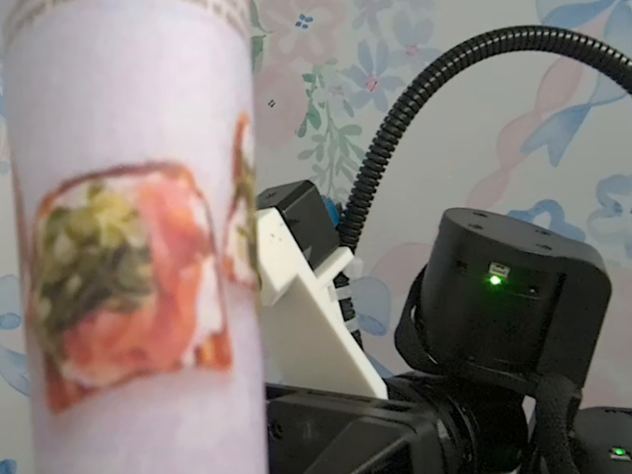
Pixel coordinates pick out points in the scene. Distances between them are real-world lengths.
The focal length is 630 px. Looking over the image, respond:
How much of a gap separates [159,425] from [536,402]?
259 mm

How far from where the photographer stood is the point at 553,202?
2.075ft

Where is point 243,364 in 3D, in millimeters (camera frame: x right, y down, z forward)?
(-8, 12, 64)

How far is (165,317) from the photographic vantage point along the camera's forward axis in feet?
0.19

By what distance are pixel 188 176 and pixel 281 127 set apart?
67.7 centimetres

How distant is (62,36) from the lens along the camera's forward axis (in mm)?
56

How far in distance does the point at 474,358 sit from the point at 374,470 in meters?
0.10

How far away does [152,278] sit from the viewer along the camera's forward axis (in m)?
0.06

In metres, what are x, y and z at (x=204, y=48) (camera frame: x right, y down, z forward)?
(-0.012, -0.018, 0.062)

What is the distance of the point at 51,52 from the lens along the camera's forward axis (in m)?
0.06

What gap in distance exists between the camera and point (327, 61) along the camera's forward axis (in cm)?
68.6

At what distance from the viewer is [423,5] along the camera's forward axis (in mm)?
633

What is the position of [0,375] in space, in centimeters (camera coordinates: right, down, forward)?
(-36.2, 15.1, 66.6)

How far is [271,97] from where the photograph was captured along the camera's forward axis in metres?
0.72

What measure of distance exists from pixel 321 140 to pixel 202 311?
2.165 feet

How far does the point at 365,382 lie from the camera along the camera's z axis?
10.28 inches

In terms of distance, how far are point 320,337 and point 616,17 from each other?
451mm
